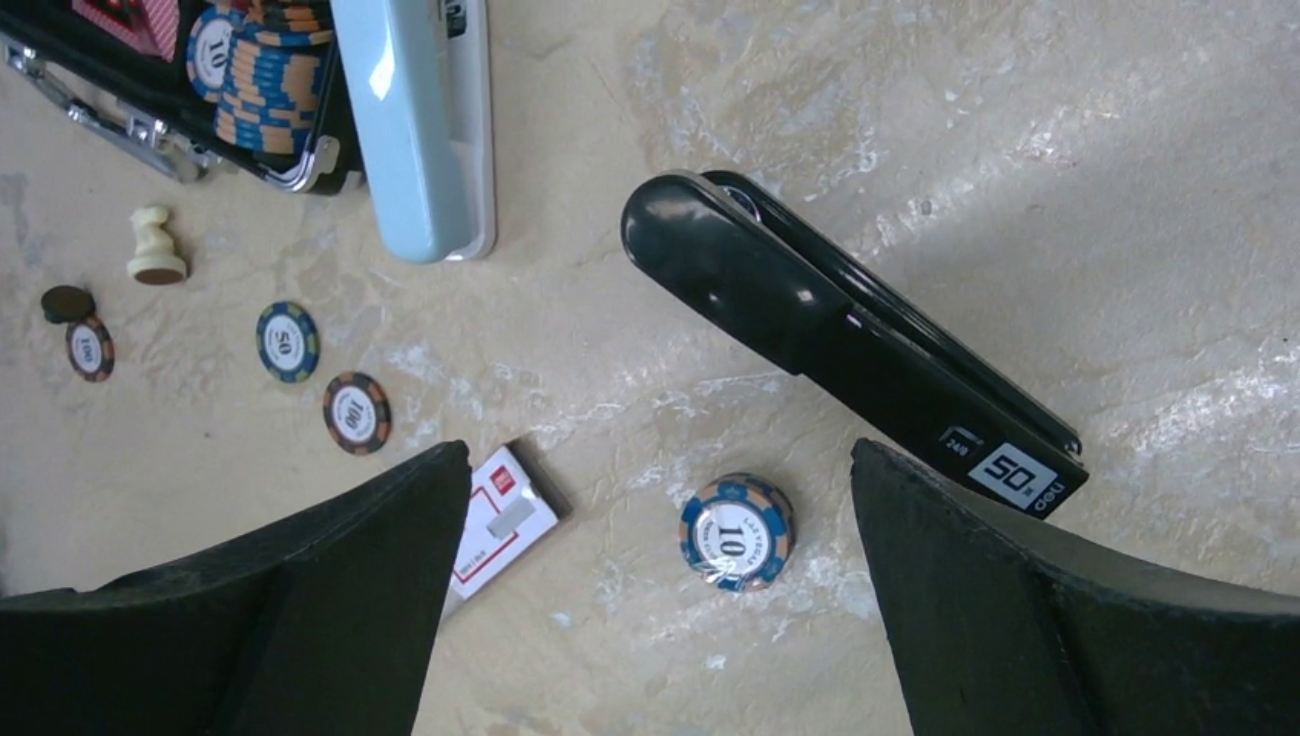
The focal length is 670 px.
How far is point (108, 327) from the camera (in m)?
0.375
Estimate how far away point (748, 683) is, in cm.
26.0
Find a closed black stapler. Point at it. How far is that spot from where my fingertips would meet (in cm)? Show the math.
Where the fingertips would meet: pixel (653, 495), depth ≈ 14.8 cm
Closed black stapler: pixel (845, 339), depth ≈ 16.6 cm
Forward = object depth - fingertip depth = 16.6 - 14.8 = 1.8 cm
Right of the fingertips ≈ 4.8 cm
Down from the fingertips ≈ -3.6 cm
Straight-line distance = √(forward² + right² + down²) = √(1.8² + 4.8² + (-3.6)²) = 6.3 cm
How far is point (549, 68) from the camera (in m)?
0.250
